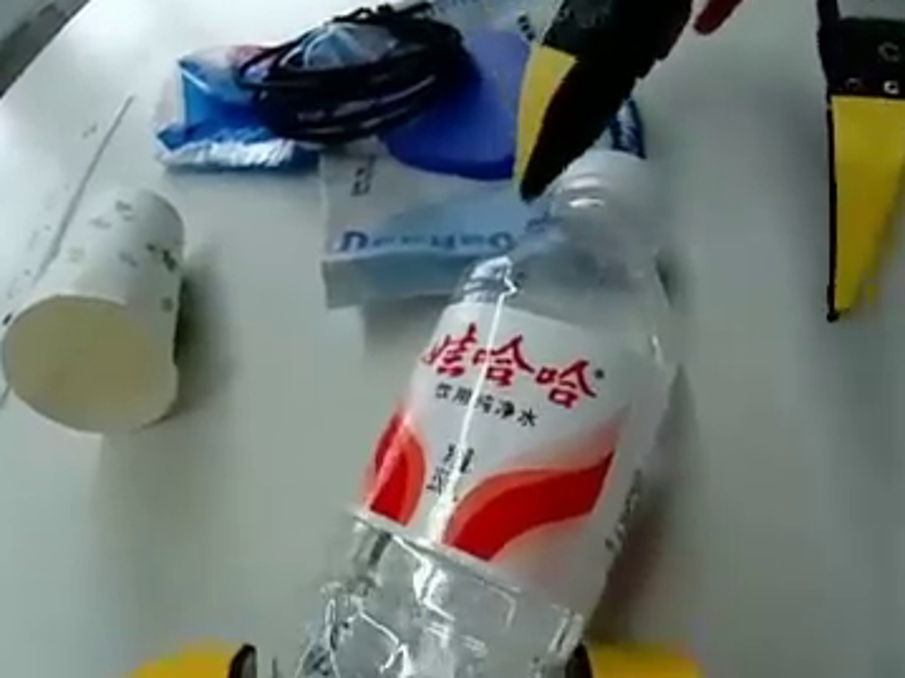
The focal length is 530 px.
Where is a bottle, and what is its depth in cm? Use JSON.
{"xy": [475, 555], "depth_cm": 8.4}
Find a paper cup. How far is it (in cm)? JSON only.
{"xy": [86, 349], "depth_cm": 15.1}
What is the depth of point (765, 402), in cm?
12.7
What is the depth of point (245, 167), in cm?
23.7
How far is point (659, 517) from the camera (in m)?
0.13
